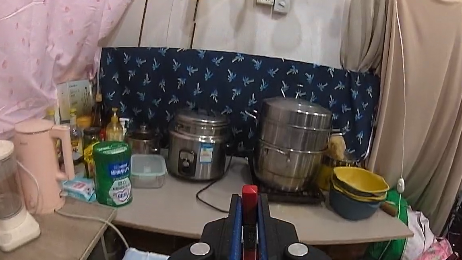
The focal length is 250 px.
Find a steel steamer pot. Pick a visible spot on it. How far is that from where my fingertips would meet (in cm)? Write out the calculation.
Where the fingertips would meet: at (248, 200), depth ≈ 13.1 cm
Steel steamer pot: at (294, 127), depth ≈ 83.3 cm
Forward = object depth - fingertip depth = 83.3 - 13.1 = 70.2 cm
Right of the fingertips ≈ 15.3 cm
Down from the fingertips ≈ -6.1 cm
Distance = √(forward² + right² + down²) = √(70.2² + 15.3² + (-6.1)²) = 72.1 cm
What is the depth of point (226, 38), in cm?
119.4
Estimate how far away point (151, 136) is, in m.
1.066
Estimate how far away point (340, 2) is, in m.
1.194
